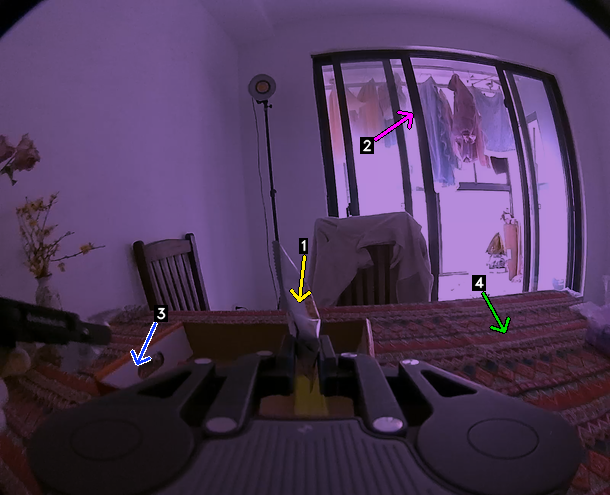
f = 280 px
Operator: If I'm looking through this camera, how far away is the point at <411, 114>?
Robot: I'd estimate 1792mm.
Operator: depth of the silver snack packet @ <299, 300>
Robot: Around 124mm.
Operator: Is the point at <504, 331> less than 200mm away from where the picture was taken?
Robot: No.
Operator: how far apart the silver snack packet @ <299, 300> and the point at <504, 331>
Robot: About 498mm.
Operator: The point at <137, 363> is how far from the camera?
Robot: Close to 348mm.
